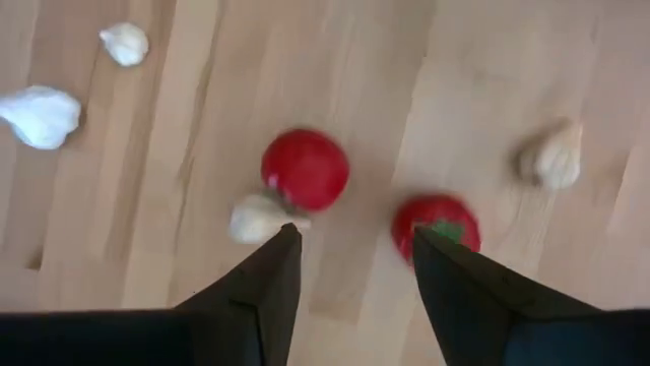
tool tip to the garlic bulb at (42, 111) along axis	19.3 centimetres.
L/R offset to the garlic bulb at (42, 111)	26.0 centimetres to the left.
